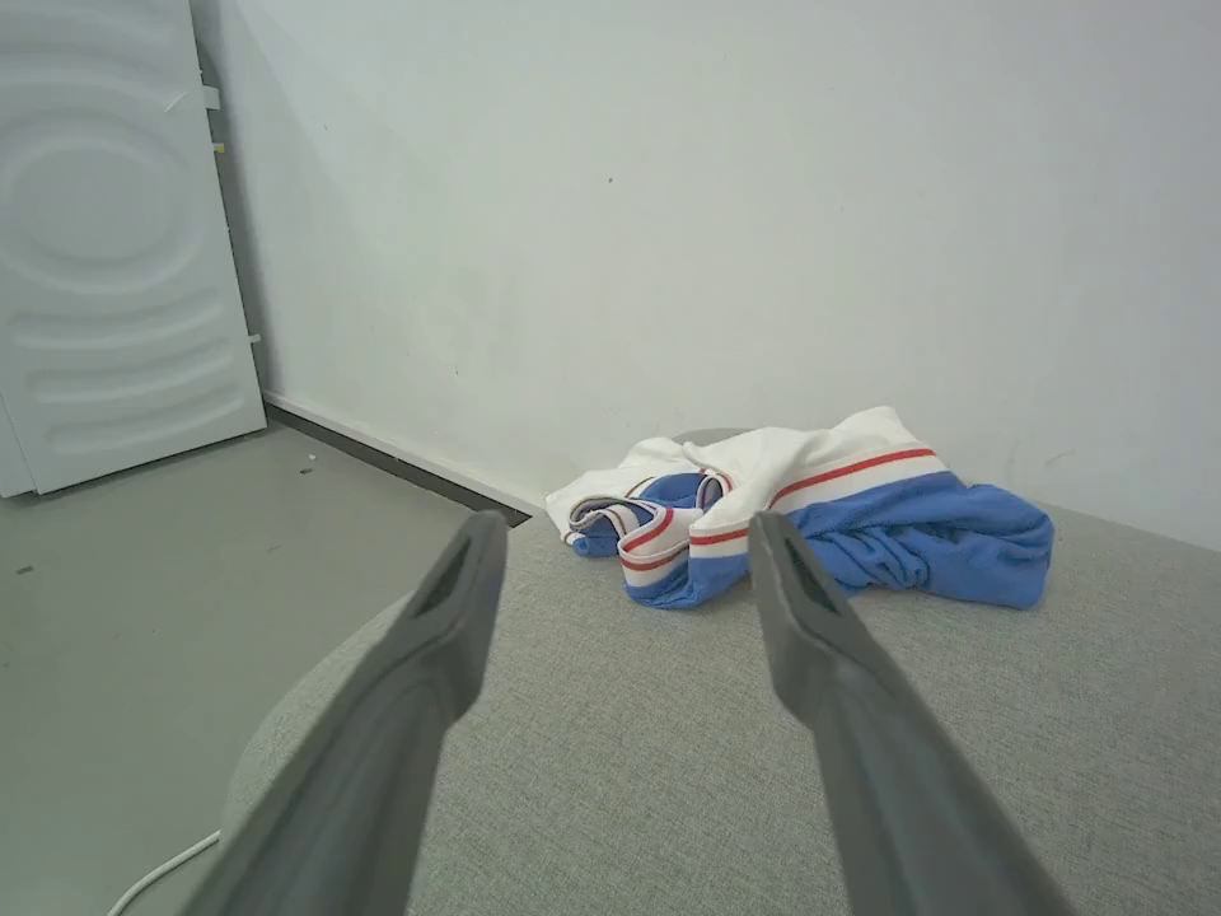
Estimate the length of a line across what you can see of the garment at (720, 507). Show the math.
Actual size ≈ 31.1 cm
Endpoints: (546, 507), (1035, 507)
Size in the image = 1035 - 546 = 489 px
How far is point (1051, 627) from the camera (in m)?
0.320
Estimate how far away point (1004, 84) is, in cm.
53.1
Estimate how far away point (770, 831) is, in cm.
23.5
